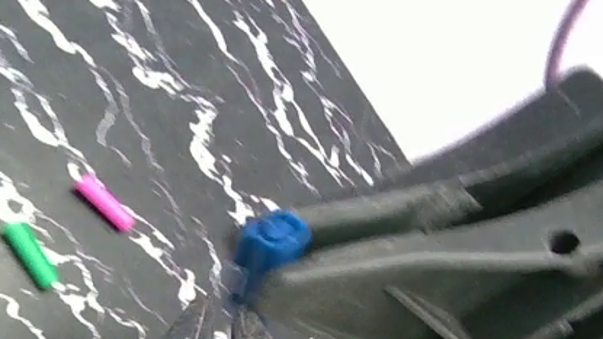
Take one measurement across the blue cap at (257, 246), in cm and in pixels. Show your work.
Actual size ≈ 1.2 cm
Opposite edges: (243, 230), (275, 268)
Size in the image = √((275 − 243)² + (268 − 230)²) = 50 px
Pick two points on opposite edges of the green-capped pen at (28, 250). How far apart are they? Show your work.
Actual size ≈ 4.1 cm
Opposite edges: (10, 222), (52, 284)
Size in the image = √((52 − 10)² + (284 − 222)²) = 75 px
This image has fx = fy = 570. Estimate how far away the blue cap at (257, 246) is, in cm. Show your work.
Distance = focal length × actual size ÷ size in the image = 570 × 1.2 ÷ 50 = 13.7 cm
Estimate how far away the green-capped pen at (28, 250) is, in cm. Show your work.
Distance = focal length × actual size ÷ size in the image = 570 × 4.1 ÷ 75 = 31.2 cm
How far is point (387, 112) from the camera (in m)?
0.61
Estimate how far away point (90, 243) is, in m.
0.35
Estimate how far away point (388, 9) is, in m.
0.59
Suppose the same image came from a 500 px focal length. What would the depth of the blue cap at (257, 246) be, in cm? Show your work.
Distance = focal length × actual size ÷ size in the image = 500 × 1.2 ÷ 50 = 12.0 cm
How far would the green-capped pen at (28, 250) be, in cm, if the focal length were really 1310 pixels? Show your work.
Distance = focal length × actual size ÷ size in the image = 1310 × 4.1 ÷ 75 = 71.6 cm
